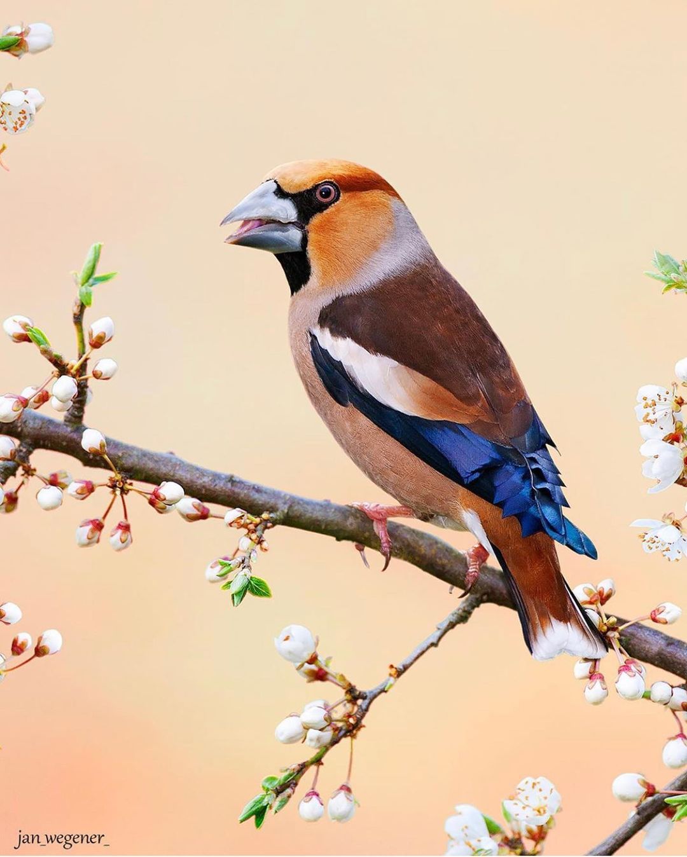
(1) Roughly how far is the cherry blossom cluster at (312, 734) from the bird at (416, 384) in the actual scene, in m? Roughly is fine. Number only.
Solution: 0.12
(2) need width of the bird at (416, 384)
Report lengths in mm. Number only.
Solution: 66
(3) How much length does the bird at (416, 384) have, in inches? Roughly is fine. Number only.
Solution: 7
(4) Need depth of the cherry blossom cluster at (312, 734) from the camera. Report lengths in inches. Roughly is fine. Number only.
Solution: 13
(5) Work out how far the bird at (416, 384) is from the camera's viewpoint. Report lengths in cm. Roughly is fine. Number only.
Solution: 41
